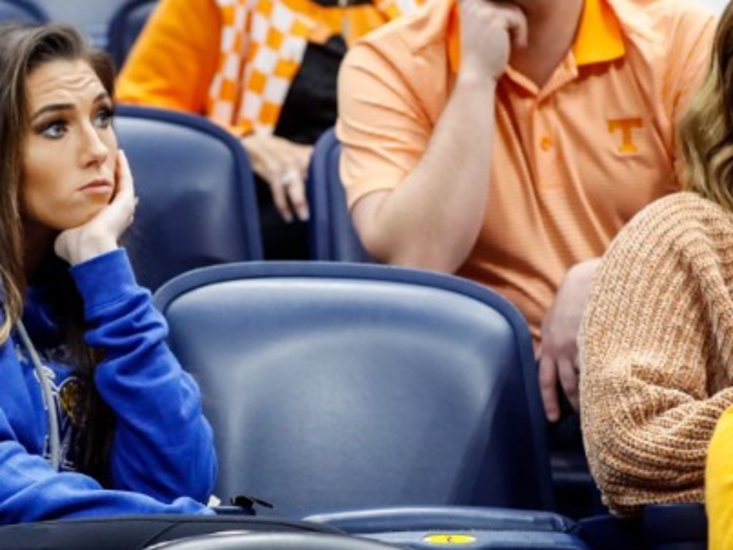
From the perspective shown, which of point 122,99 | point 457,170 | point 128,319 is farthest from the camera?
point 122,99

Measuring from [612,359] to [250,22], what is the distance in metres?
2.94

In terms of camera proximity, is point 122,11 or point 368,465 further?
point 122,11

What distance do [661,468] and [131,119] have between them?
7.50ft

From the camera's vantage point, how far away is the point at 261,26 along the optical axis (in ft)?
27.5

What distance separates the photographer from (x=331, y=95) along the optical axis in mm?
8341

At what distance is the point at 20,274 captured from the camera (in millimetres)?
5647

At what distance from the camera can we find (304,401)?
242 inches

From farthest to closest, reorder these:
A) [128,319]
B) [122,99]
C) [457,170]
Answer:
1. [122,99]
2. [457,170]
3. [128,319]

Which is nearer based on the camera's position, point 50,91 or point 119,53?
point 50,91

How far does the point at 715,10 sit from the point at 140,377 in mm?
3121

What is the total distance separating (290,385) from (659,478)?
938 mm

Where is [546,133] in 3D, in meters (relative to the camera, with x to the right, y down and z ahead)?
(0.26, -0.20, 7.14)

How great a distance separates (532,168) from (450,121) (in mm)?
333

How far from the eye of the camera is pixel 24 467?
522cm

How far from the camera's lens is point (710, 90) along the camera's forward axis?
6139 mm

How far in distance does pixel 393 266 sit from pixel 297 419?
42 centimetres

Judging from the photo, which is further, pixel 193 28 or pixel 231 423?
pixel 193 28

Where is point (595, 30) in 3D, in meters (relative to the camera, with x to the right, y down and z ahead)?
(0.34, -0.36, 7.30)

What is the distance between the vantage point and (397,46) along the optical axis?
7.25 meters

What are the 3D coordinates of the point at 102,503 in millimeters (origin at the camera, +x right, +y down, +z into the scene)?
(-283, 245, 5269)

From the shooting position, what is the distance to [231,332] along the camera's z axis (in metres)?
6.18

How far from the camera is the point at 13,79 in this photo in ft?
18.6
